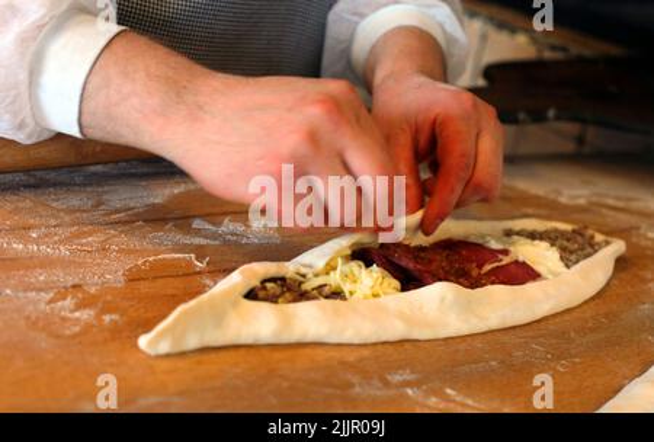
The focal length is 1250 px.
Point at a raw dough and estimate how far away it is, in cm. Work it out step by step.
Position in the image: (374, 314)
Endpoints: (138, 340), (609, 275)
Apparent size = √((609 − 138)² + (340 − 275)²) = 475 px
Physical size ≈ 29.0 cm
Distance = focal length × physical size ÷ apparent size = 1250 × 29.0 ÷ 475 = 76.3 cm
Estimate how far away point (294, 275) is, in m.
0.79
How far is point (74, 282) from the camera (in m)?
0.77
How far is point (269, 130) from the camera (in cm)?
72.0
